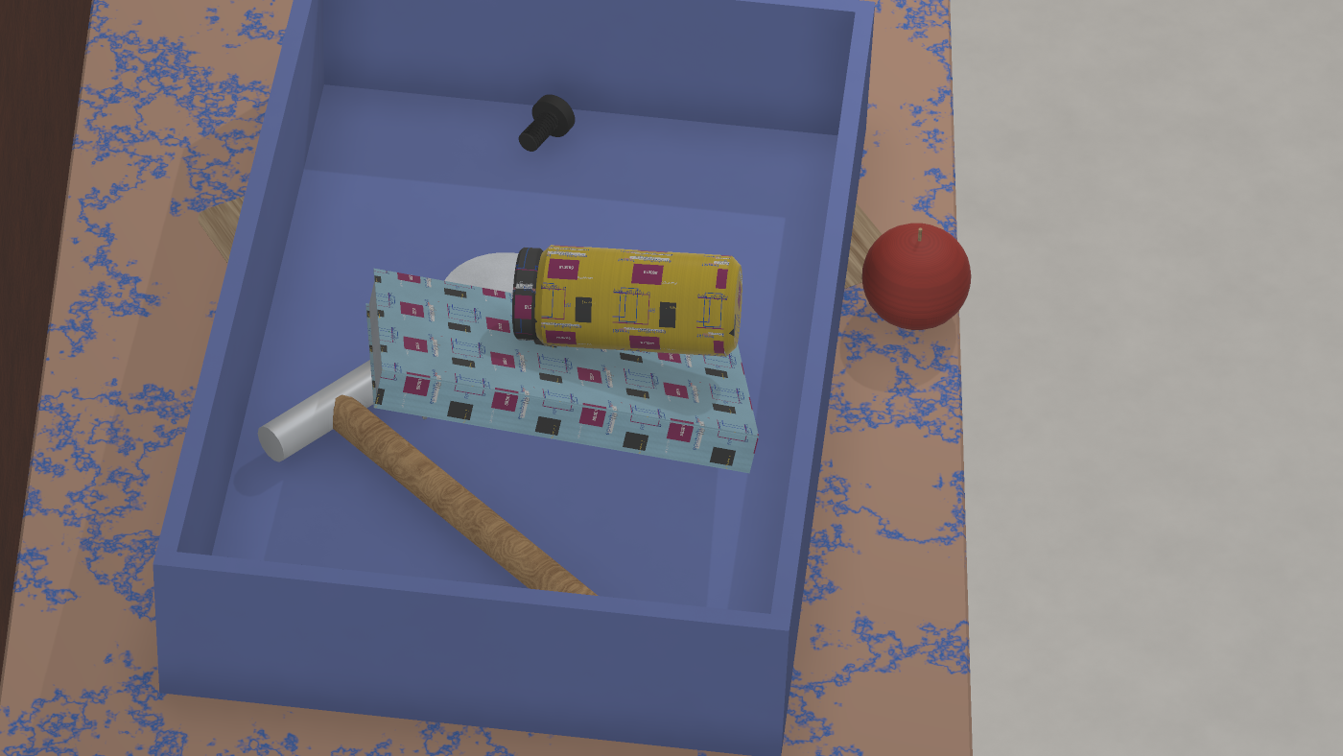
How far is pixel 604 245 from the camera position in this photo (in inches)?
154.35

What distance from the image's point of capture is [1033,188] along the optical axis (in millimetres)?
5065

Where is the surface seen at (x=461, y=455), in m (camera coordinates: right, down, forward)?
(-0.140, 0.052, 3.772)

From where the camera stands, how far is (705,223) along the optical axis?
155.09 inches

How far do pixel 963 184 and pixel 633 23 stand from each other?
1.149 metres

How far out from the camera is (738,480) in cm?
376.3

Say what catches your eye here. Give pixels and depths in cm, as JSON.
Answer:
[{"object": "jar", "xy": [627, 299], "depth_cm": 368.4}, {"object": "bolt", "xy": [547, 122], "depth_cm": 397.7}]

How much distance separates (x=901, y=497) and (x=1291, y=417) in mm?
1172

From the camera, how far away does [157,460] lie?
3765mm

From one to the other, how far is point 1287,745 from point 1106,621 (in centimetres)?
19.4

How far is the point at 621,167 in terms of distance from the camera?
397.7 cm

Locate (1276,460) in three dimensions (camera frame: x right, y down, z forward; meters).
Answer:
(0.517, 0.071, 4.830)

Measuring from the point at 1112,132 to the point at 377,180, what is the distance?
1311 millimetres

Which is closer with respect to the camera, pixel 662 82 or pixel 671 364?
pixel 671 364

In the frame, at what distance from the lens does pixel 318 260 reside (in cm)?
390.1

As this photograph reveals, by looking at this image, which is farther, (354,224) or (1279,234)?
(1279,234)

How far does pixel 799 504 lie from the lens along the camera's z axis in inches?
141.20
